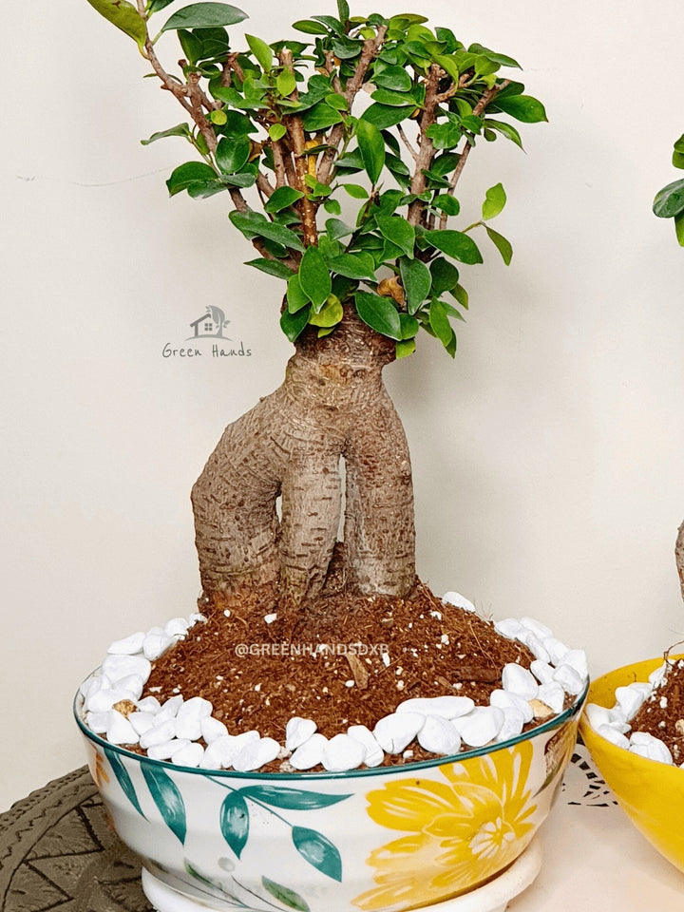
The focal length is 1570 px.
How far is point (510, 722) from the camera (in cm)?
74.9
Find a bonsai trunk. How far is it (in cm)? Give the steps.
Location: (312, 479)
Opposite edges: (272, 581), (369, 328)
Size in the image = √((369 - 272)² + (581 - 328)²) = 271 px
Real size ≈ 14.7 cm
Distance = focal length × real size / size in the image = 1570 × 14.7 / 271 = 85.2 cm
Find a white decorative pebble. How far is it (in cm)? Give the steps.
Location: (438, 706)
Opposite edges: (398, 706), (473, 706)
Size in the image = 473 - 398 = 75 px
Real size ≈ 3.6 cm
Distance = focal length × real size / size in the image = 1570 × 3.6 / 75 = 75.4 cm
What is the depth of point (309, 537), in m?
0.84
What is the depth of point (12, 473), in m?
1.12
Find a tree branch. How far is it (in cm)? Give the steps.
Location: (467, 145)
Opposite edges: (439, 225), (505, 79)
Size in the image = √((505 - 439)² + (225 - 79)²) = 160 px
Real size ≈ 8.4 cm
Distance = focal length × real size / size in the image = 1570 × 8.4 / 160 = 82.4 cm
